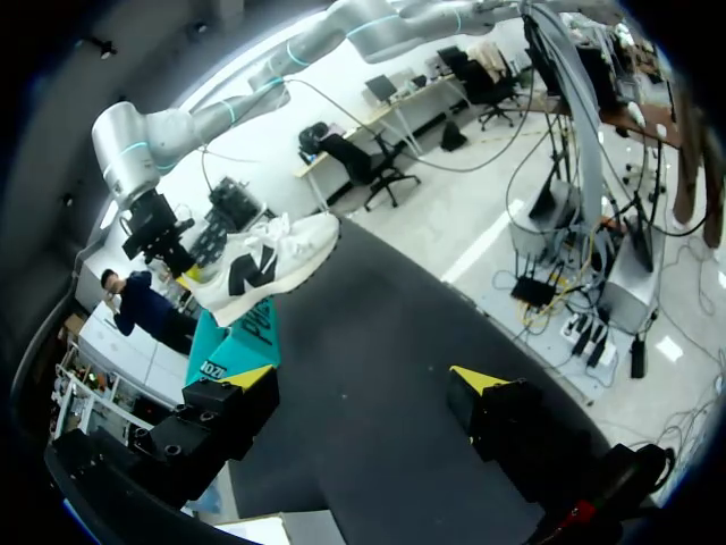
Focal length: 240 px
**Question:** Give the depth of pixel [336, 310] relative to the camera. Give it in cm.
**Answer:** I'd estimate 56.8 cm.

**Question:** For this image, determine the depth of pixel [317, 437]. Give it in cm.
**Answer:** 36.6 cm from the camera.

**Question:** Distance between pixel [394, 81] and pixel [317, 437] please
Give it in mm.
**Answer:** Approximately 4097 mm.

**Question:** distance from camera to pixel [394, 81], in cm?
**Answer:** I'd estimate 272.4 cm.

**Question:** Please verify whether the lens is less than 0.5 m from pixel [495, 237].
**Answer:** No

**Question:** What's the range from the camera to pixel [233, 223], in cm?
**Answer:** Around 254.2 cm.

